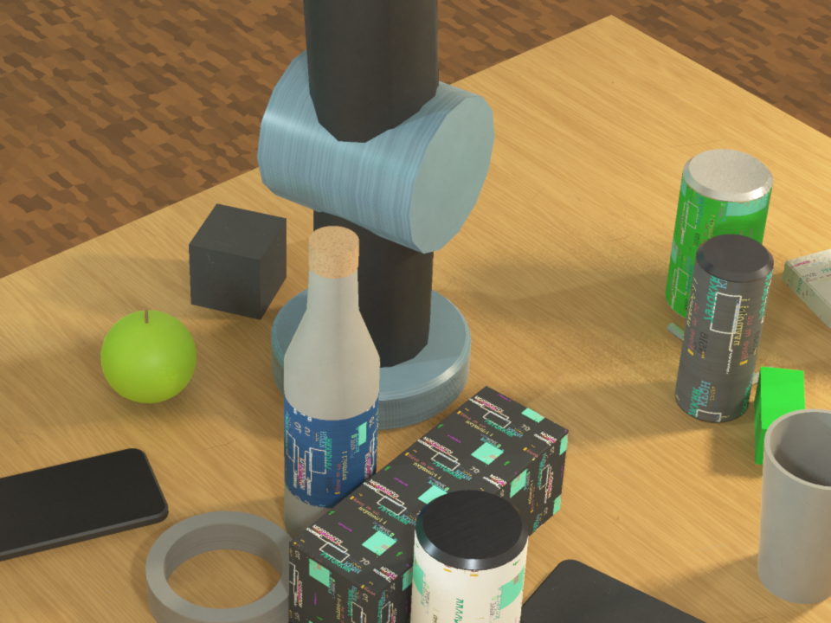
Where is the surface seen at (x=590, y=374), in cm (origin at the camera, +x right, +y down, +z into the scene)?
(12.8, 4.6, 147.8)

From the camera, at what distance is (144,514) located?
1.33 metres

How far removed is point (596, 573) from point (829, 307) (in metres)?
0.34

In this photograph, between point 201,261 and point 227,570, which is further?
point 201,261

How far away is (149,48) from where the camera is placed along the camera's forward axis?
3563 mm

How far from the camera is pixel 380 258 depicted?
4.465ft

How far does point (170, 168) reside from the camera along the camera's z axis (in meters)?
3.27

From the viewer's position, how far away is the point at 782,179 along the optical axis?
5.541 ft

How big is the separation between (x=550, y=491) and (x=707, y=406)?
155mm

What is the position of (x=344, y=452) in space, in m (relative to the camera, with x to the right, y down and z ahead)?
(-0.045, 0.089, 1.271)

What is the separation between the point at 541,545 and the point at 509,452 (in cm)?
7.8

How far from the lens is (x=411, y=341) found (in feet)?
4.65

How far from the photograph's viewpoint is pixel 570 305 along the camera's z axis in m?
1.54

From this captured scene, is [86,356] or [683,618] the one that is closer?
[683,618]

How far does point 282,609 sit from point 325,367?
157 mm

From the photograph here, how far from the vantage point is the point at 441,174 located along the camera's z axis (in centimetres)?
131.4

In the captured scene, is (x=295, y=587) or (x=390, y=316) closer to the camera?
(x=295, y=587)
